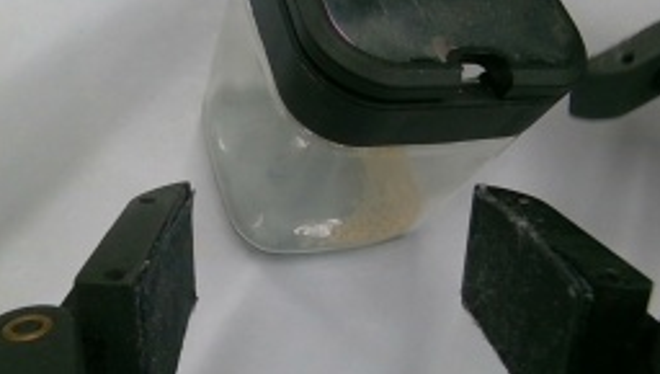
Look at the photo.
**Question:** From the camera's point of view, is the surface at 171,197 or the surface at 491,372 farther away?
1) the surface at 171,197
2) the surface at 491,372
**Answer:** 2

**Question:** From the camera's point of view, is the surface at 63,137 or the surface at 658,354 farther away?
1) the surface at 658,354
2) the surface at 63,137
**Answer:** 2

**Question:** From the camera's point of view, is the surface at 457,323 or the surface at 1,171 farther away?
1) the surface at 457,323
2) the surface at 1,171
**Answer:** 1

**Question:** From the camera, how far is the surface at 225,199?
1) 17.8 cm
2) 36.7 cm
**Answer:** 1

**Question:** Distance of the surface at 63,137 relative to the surface at 171,197?
1) 21.2 cm
2) 9.8 cm
3) 31.1 cm
4) 14.4 cm
**Answer:** 2

